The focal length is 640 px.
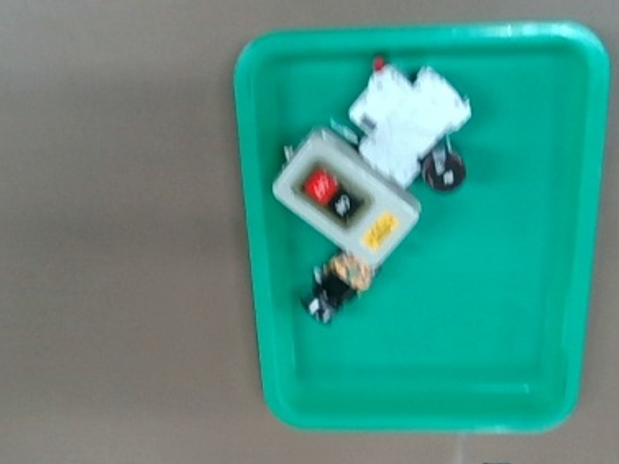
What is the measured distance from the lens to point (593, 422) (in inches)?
21.65

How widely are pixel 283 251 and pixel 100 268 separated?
16.3cm

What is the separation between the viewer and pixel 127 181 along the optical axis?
1.719ft

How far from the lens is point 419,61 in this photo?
1.521ft

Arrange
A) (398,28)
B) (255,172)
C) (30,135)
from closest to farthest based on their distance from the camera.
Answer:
1. (398,28)
2. (255,172)
3. (30,135)

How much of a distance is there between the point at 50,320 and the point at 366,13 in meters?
0.381

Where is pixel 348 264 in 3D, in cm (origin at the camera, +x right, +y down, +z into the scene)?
(3.1, 2.6, 49.8)

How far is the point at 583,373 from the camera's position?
1.756 feet

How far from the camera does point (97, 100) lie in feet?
1.654

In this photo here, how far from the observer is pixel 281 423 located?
0.588 meters

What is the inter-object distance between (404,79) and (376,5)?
0.061m

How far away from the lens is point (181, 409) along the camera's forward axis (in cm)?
59.4

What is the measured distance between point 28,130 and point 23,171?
35 millimetres

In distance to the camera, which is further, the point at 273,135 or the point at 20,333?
the point at 20,333

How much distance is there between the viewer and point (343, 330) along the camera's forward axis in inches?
21.54

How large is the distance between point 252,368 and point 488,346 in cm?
20.8

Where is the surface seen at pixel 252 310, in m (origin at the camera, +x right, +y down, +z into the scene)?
(-0.049, 0.068, 0.551)

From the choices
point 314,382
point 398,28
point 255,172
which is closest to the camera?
point 398,28

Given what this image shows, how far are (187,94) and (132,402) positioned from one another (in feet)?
0.964

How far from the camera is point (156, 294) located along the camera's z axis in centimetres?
55.6

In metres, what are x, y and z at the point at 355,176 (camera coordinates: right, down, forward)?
(0.033, -0.039, 0.450)

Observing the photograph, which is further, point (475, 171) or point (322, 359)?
point (322, 359)

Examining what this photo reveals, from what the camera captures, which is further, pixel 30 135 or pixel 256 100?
pixel 30 135
